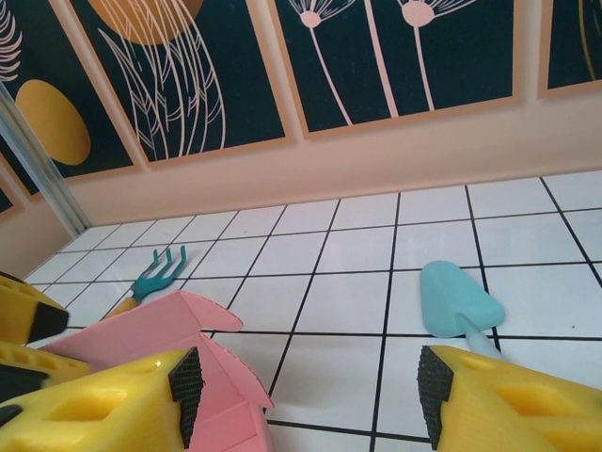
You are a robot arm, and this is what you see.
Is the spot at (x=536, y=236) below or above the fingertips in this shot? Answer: In the shot, the spot at (x=536, y=236) is above the fingertips.
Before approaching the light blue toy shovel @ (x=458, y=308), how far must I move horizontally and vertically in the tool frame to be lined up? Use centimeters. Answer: In the tool frame, pointing the fingers straight at the light blue toy shovel @ (x=458, y=308) calls for a shift of 14.9 cm right and 15.3 cm down.
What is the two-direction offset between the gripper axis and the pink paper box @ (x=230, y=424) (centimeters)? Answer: In the gripper's own frame, pointing the fingers straight at the pink paper box @ (x=230, y=424) calls for a shift of 5.5 cm left and 18.0 cm down.
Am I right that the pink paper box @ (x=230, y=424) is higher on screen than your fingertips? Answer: No.
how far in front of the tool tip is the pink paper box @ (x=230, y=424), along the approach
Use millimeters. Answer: About 114 mm, forward only.
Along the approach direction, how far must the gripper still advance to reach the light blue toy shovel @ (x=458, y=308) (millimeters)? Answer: 217 mm ahead.
